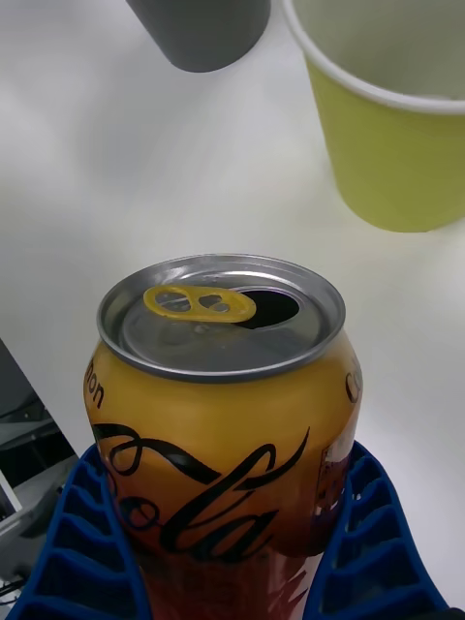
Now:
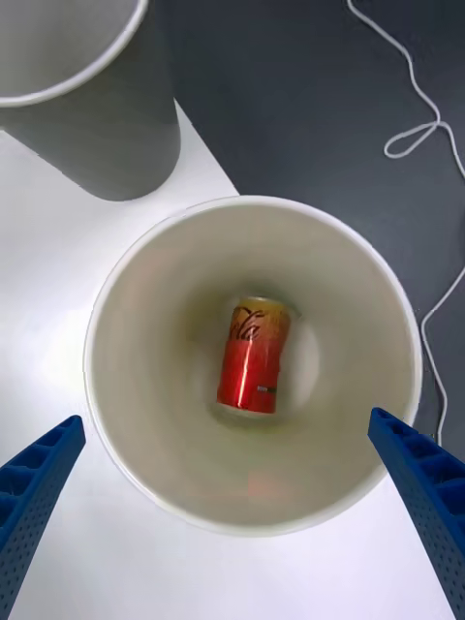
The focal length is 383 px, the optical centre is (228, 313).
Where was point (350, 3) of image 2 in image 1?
out of view
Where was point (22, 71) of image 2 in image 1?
out of view
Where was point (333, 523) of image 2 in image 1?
out of view
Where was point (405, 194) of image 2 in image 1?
out of view
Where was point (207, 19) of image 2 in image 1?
out of view
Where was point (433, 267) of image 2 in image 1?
out of view
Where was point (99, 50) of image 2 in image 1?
out of view
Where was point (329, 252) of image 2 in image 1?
out of view
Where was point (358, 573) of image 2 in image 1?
out of view
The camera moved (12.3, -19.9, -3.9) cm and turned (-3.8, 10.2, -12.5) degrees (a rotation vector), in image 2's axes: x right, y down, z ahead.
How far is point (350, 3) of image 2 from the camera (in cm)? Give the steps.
Same point in image 1: out of view, so can't triangulate
Estimated depth ≈ 133.6 cm
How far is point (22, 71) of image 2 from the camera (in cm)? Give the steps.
Same point in image 1: out of view, so can't triangulate
Estimated depth ≈ 38.2 cm
